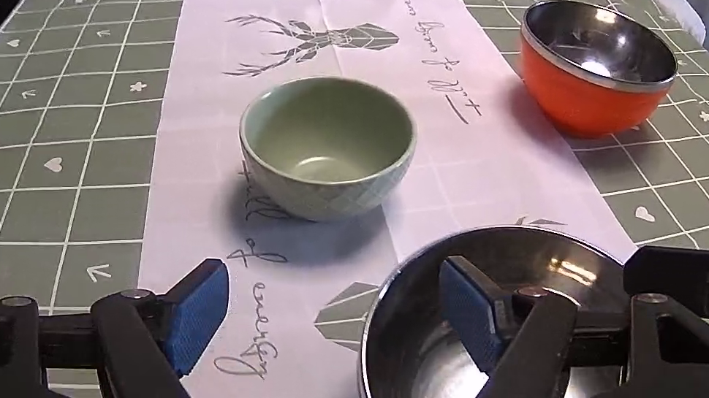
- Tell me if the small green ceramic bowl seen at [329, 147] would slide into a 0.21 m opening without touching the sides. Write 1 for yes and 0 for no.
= 1
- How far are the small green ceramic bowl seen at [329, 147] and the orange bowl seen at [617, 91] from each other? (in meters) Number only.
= 0.198
